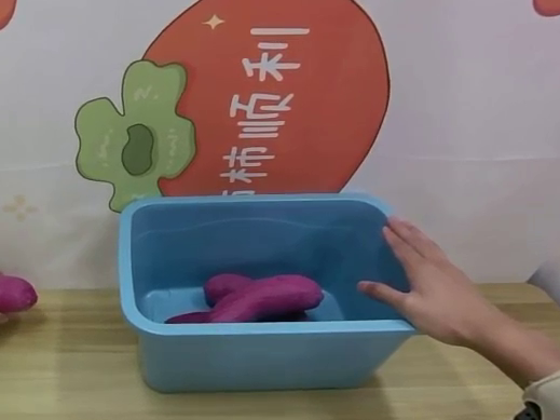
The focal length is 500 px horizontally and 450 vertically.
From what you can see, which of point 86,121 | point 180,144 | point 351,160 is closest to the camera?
point 86,121

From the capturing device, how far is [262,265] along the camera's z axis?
28.69 inches

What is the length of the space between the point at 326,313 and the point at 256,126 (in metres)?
0.33

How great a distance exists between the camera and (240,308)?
608mm

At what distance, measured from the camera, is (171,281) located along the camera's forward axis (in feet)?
2.37

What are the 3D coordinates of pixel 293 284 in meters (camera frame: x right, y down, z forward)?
(0.017, 0.101, 0.640)

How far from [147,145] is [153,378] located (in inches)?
11.97

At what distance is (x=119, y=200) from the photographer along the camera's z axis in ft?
1.99

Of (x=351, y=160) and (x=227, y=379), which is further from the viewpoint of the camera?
(x=351, y=160)

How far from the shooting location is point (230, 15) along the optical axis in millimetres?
482

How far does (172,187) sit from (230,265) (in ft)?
0.56

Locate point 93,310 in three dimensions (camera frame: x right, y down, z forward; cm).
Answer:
(-25.2, 15.5, 65.6)

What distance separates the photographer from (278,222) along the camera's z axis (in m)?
0.69

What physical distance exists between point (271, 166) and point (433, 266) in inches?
8.31

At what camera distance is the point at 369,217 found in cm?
69.3

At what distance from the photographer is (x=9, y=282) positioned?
0.56m

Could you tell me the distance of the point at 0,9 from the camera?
1.232ft

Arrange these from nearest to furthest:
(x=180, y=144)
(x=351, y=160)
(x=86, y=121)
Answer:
(x=86, y=121) < (x=180, y=144) < (x=351, y=160)

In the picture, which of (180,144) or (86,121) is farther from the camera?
(180,144)

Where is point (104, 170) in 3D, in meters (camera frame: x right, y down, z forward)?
(-0.197, -0.053, 0.557)

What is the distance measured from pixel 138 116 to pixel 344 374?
41.2 cm

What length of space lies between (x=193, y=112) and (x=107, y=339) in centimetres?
34.3
